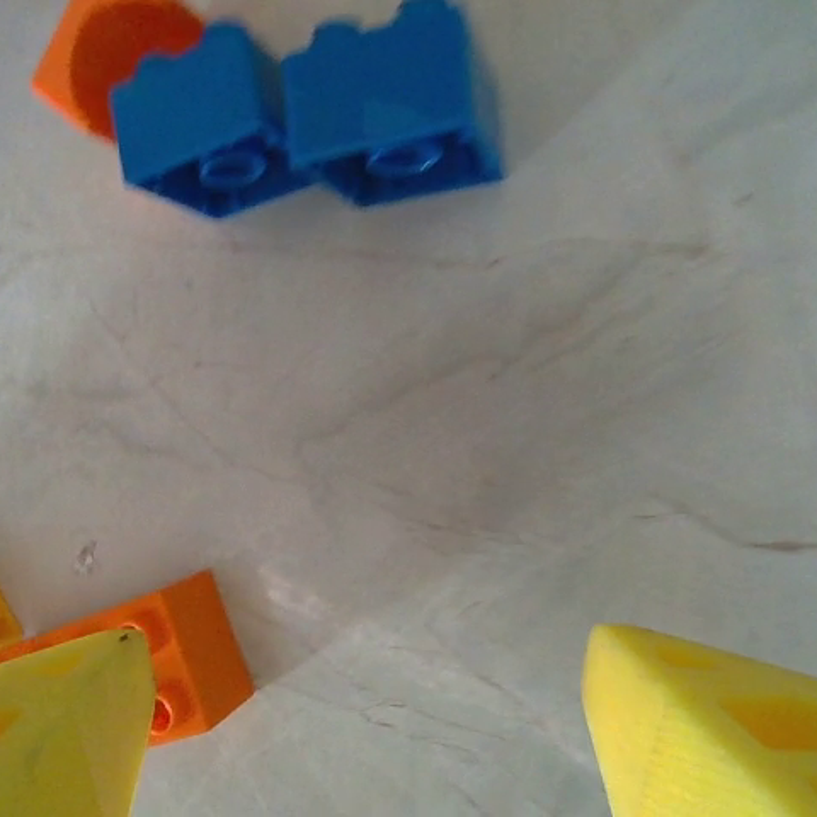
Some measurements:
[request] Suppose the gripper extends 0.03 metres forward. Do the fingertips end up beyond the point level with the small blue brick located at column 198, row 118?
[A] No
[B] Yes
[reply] [A]
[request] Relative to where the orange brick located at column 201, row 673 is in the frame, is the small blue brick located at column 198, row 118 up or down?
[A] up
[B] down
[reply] [A]
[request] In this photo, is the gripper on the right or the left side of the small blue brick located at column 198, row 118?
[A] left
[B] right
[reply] [B]
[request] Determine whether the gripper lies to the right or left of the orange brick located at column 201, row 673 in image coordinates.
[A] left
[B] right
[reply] [B]
